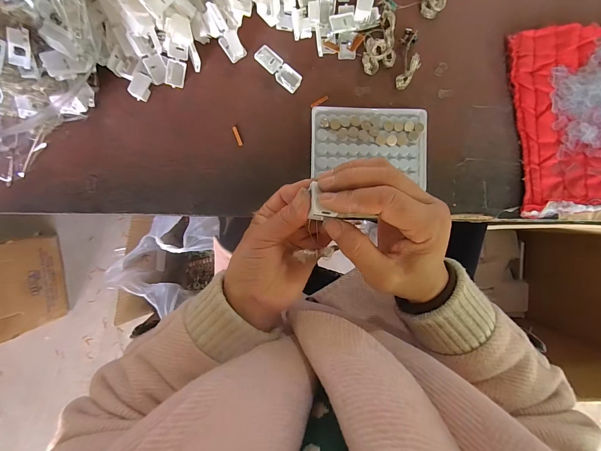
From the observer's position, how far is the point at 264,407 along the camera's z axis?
0.677ft

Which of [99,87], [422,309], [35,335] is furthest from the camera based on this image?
[35,335]

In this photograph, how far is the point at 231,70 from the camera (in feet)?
1.11

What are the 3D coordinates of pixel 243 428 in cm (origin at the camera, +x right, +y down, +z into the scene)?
(-3.5, 12.6, 19.7)

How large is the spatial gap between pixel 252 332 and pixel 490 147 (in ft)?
1.08

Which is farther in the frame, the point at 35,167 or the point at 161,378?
the point at 35,167

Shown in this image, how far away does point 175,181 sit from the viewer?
34.1 centimetres

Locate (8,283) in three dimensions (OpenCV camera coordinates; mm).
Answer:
(-787, 155, 849)

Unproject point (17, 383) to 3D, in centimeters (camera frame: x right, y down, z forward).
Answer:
(-95.5, 53.1, 107.5)

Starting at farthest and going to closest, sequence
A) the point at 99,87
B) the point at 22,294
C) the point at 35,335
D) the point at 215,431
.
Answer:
the point at 35,335, the point at 22,294, the point at 99,87, the point at 215,431

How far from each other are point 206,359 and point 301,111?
264 mm

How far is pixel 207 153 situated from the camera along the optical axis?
34.0 cm

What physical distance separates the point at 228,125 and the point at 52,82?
16.2cm

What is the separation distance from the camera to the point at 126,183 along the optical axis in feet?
1.12

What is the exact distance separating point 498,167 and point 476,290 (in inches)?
6.52

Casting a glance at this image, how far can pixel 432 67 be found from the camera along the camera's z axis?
0.34 m

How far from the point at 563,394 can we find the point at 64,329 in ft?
4.29

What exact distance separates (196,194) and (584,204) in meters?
0.44

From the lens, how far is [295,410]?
0.21 m

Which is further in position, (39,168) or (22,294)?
(22,294)

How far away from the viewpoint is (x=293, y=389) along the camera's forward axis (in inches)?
8.81

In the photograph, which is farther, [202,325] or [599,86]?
[599,86]

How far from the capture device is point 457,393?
0.680 ft
